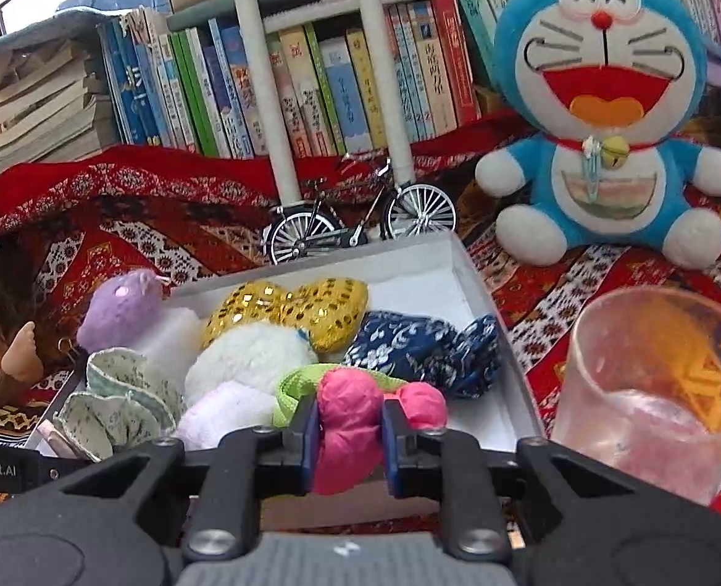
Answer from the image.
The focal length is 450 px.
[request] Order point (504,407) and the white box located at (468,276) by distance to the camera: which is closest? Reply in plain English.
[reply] Point (504,407), I think.
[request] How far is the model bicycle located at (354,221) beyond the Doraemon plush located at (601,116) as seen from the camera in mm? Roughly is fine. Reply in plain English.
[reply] 138 millimetres.
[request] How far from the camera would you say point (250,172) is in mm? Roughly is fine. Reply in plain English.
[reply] It's roughly 430 millimetres from the lens.
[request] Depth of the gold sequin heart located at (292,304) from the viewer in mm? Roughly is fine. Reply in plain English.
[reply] 309 millimetres from the camera.
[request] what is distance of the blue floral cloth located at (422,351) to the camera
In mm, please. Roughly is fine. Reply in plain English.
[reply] Somewhere near 236 millimetres.
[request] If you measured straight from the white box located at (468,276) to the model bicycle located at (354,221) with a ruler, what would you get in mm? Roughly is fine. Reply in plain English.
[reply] That's roughly 142 millimetres.
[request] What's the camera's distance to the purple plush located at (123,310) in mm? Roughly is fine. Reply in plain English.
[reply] Maybe 268 millimetres.
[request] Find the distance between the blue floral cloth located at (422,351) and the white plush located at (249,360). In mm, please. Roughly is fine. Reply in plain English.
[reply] Around 94 millimetres, point to point.
